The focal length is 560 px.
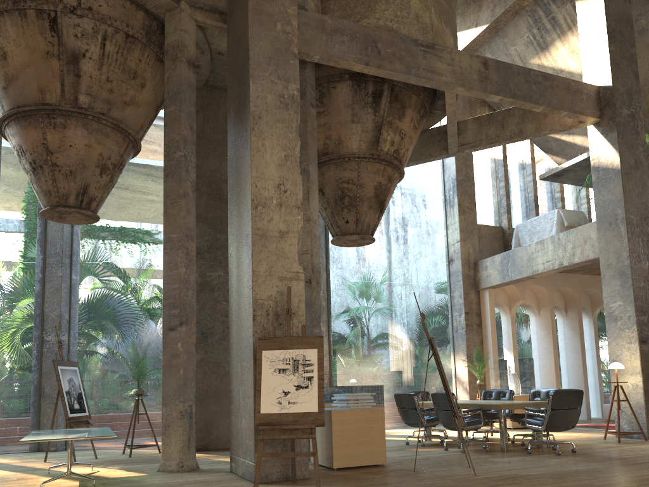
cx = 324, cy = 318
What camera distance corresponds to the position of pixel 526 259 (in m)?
12.3

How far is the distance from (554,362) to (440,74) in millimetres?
8406

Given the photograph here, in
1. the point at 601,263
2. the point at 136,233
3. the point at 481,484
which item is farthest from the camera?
the point at 136,233

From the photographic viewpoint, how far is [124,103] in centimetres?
808

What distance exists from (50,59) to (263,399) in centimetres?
553

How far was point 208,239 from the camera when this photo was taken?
381 inches

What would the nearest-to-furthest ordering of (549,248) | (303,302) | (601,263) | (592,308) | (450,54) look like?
1. (303,302)
2. (450,54)
3. (601,263)
4. (549,248)
5. (592,308)

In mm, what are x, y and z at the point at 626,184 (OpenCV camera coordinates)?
(5283, -2343, 9743)

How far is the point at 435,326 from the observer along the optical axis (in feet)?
179

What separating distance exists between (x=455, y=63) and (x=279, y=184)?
4.39 metres

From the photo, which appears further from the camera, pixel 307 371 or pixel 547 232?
pixel 547 232

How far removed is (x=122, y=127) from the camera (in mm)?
8186

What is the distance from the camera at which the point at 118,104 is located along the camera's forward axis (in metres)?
8.01

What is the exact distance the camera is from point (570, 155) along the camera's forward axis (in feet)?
45.5

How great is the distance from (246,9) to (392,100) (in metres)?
3.36

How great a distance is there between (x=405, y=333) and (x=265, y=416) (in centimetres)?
4984

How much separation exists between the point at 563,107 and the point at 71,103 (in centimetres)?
799

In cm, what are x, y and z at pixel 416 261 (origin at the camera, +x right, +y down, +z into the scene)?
(949, -593, 5771)

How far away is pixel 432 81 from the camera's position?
8689 mm

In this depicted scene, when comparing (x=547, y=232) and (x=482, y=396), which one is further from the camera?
(x=547, y=232)

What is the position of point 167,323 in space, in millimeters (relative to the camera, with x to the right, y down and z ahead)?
(-2057, 55, 7306)

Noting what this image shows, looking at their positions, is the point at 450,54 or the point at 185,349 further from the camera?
the point at 450,54

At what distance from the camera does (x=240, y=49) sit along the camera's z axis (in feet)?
22.7
